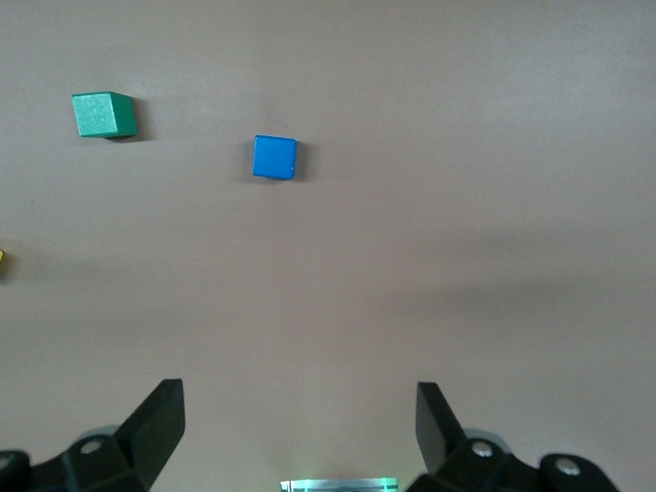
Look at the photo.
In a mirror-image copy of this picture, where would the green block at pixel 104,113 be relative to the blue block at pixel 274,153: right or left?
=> right
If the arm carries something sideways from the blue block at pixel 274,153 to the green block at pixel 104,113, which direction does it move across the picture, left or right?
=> left
